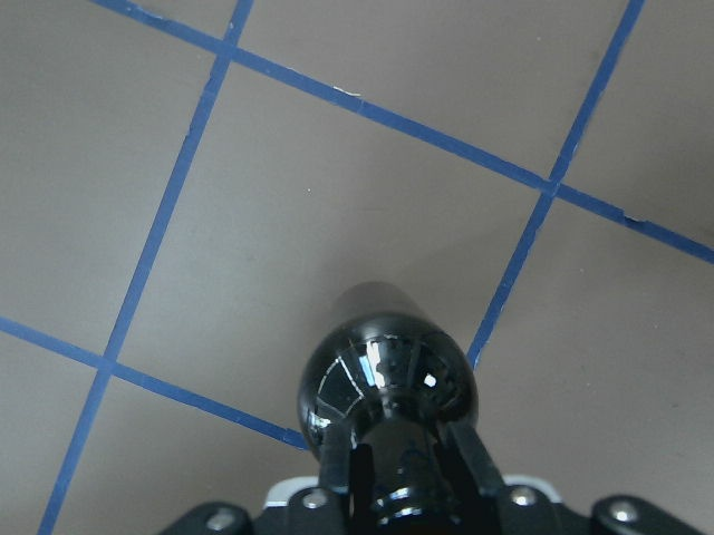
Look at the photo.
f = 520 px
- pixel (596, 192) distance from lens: 14.1 inches
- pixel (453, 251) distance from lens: 14.3 inches
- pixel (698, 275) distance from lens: 14.4 inches
